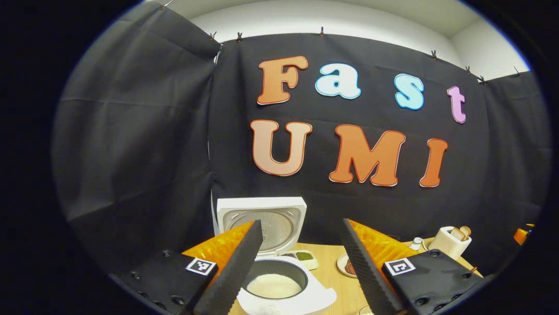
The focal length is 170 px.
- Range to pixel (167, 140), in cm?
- Pixel (167, 140) sits about 67 cm away.
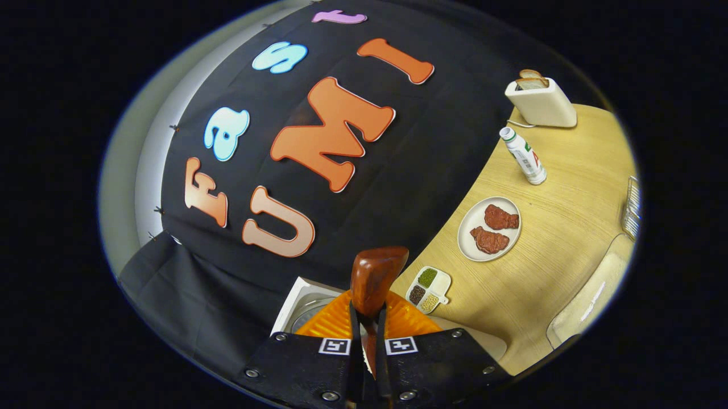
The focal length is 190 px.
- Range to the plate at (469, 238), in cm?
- The plate at (469, 238) sits about 48 cm away.
